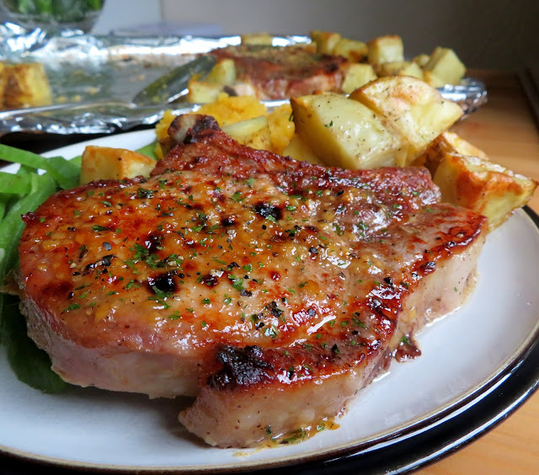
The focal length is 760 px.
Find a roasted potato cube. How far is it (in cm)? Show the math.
Position in the image: (346, 132)
Edge pixels: (292, 108), (404, 158)
Span in the image = √((404 − 292)² + (158 − 108)²) = 123 px
Real span ≈ 4.3 cm
Distance = focal length × real span / span in the image = 760 × 4.3 / 123 = 26.6 cm
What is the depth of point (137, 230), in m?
0.215
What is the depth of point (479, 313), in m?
0.235
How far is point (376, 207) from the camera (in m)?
0.237
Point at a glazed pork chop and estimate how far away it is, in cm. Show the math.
Position in the image: (242, 280)
Edge pixels: (20, 294), (475, 267)
Span in the image = √((475 − 20)² + (294 − 267)²) = 456 px
Real span ≈ 12.5 cm
Distance = focal length × real span / span in the image = 760 × 12.5 / 456 = 20.8 cm
